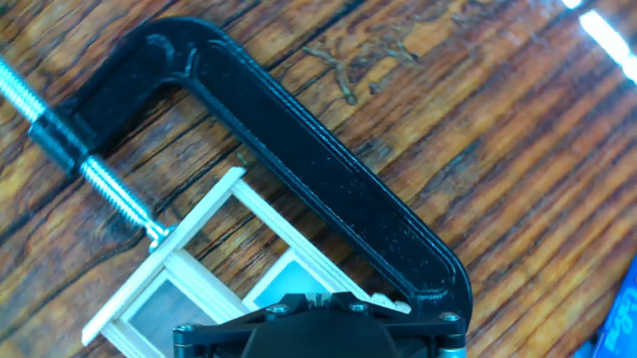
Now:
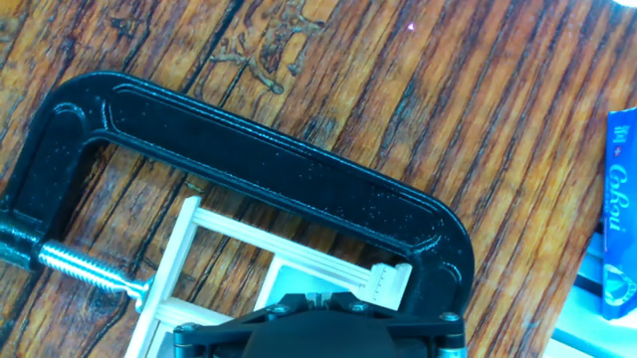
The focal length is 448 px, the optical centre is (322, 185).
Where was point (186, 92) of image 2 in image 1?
[269, 71]
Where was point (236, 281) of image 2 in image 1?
[245, 258]
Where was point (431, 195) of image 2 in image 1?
[452, 251]
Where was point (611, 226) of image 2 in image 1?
[606, 343]
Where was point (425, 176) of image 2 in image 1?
[453, 231]
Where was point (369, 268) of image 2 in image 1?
[370, 295]
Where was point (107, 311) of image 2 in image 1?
[120, 239]
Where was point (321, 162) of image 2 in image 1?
[365, 182]
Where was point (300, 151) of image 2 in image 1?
[349, 164]
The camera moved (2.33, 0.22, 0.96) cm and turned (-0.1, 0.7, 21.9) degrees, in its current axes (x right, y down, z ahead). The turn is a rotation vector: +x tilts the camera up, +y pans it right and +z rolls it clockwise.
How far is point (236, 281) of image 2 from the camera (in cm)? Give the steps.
Match in image 1: (245, 258)
Lens distortion: small
Without the rotation = (245, 258) rotated by (0.1, -0.7, -21.9) degrees = (272, 282)
Parallax in x = 272 - 236 = 36 px
Pixels from centre = 272 - 322 = -50 px
Depth = (focal length × move right - pixels from centre × move ahead) / parallax = (448 × 2.33 - (-50) × 0.96) / 36 = (1043.84 - (-48)) / 36 = 1091.84 / 36 = 30.3 cm
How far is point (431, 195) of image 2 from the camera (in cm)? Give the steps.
Match in image 1: (452, 251)
Lens distortion: small
Without the rotation = (452, 251) rotated by (0.1, -0.7, -21.9) degrees = (461, 198)
Parallax in x = 461 - 431 = 30 px
Pixels from centre = 461 - 322 = 139 px
Depth = (focal length × move right - pixels from centre × move ahead) / parallax = (448 × 2.33 - 139 × 0.96) / 30 = (1043.84 - 133.44) / 30 = 910.4 / 30 = 30.3 cm
